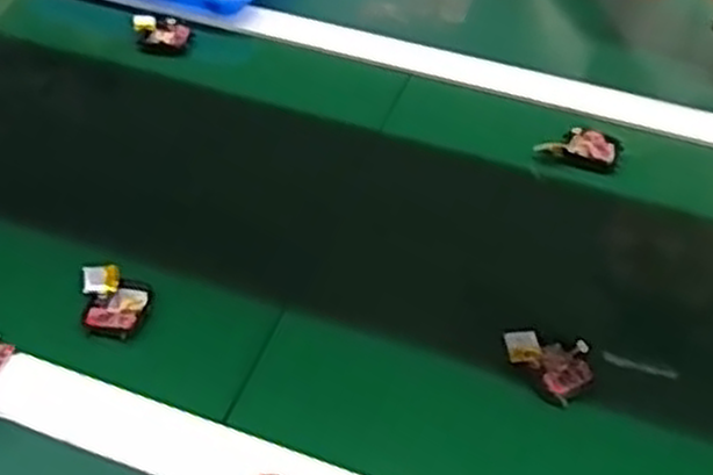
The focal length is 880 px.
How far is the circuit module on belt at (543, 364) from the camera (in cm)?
54.7
